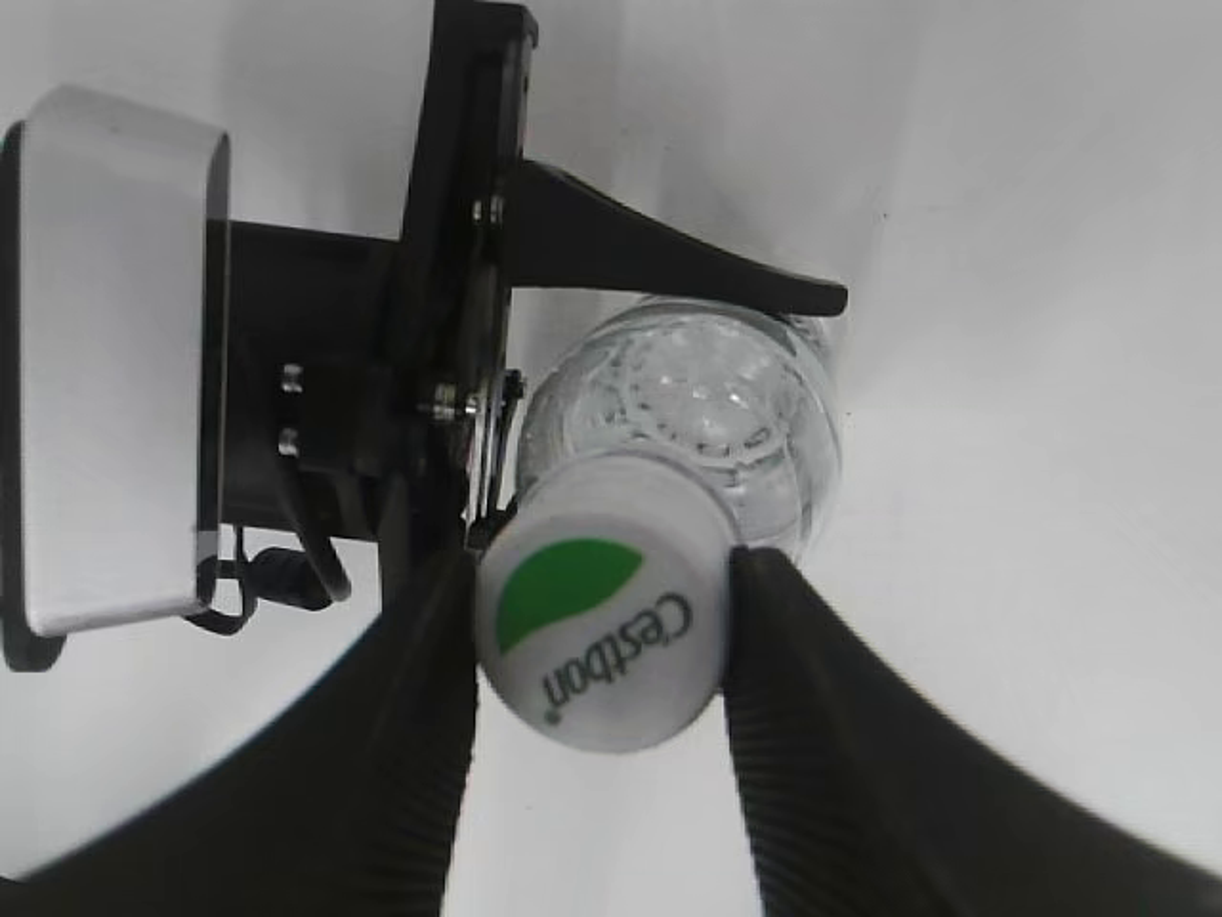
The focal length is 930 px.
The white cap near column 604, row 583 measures 1.1 inches across.
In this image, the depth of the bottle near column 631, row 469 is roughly 4.5 inches.
